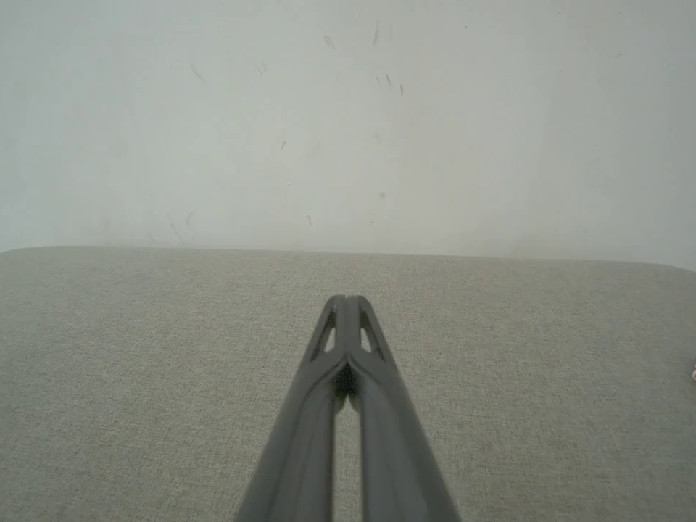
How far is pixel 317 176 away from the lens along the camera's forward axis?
1.937ft

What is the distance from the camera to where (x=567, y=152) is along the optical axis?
0.513 meters

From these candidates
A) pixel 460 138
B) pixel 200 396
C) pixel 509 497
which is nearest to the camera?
pixel 509 497

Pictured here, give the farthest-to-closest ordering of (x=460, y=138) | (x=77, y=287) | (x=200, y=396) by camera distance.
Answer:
(x=460, y=138) → (x=77, y=287) → (x=200, y=396)

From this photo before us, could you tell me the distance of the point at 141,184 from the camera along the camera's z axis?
25.51 inches

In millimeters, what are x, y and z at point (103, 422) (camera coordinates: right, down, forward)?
(-170, 112, 243)

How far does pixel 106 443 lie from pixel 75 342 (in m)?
0.129

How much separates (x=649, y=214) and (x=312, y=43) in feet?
1.859

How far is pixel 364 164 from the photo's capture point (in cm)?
56.7

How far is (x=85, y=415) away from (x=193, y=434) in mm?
87

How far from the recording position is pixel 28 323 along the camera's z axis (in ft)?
1.121

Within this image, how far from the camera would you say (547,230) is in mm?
576

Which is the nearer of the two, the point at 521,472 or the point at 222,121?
the point at 521,472

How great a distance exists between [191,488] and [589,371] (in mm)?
281

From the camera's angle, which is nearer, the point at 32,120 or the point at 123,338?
the point at 123,338

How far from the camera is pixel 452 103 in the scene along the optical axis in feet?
1.651

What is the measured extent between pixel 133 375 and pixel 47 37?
0.593 meters

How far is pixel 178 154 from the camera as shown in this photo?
60.6 centimetres

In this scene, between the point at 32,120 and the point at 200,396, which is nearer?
the point at 200,396

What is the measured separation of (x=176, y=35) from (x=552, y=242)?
2.179 feet

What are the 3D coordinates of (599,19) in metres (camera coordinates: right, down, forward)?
(0.314, -0.302, 0.425)

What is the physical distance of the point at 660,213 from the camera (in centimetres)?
53.3

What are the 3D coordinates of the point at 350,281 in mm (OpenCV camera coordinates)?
(3, 22, 380)
